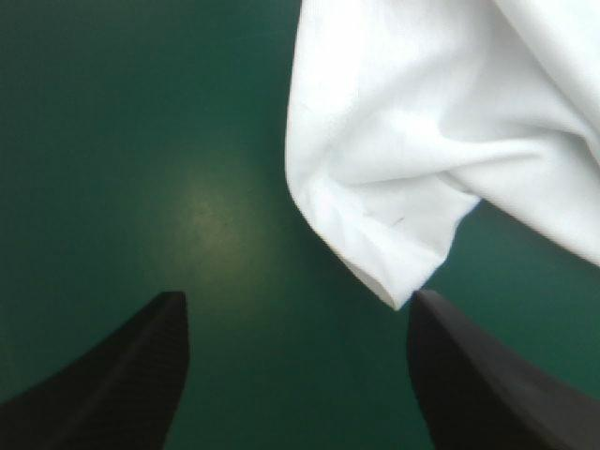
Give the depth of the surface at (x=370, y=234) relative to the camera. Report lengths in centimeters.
The depth is 18.5 centimeters.

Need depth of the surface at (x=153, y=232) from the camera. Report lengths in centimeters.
I'd say 20.5 centimeters.

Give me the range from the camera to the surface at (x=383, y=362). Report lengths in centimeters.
About 19.8 centimeters from the camera.

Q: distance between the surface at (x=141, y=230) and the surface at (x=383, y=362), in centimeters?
That's roughly 12.0 centimeters.

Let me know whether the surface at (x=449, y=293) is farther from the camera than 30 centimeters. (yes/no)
No

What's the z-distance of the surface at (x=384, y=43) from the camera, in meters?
0.167 meters or so.

